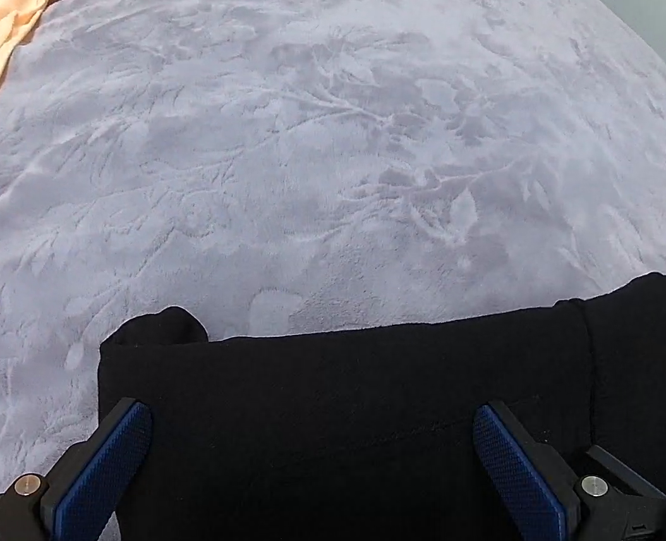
Is the surface at x=260, y=324 at a shallower depth than the black pants at x=348, y=428? Write 1 for yes and 0 for no.
0
How far is the lilac plush blanket at x=342, y=112 from where the picture was taken? Tell me briefly.
Looking through the camera, the lilac plush blanket at x=342, y=112 is about 23.5 cm away.
